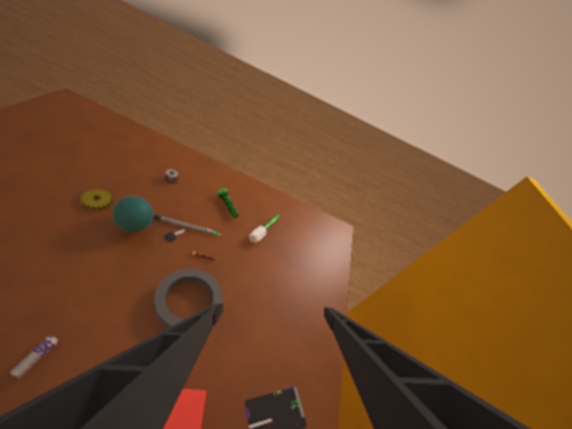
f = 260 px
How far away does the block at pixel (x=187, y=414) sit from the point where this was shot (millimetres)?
281
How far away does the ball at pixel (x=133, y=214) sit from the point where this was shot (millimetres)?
432
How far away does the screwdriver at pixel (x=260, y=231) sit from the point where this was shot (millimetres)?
567
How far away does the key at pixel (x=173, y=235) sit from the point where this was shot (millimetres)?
496
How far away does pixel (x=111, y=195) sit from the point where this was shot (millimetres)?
497
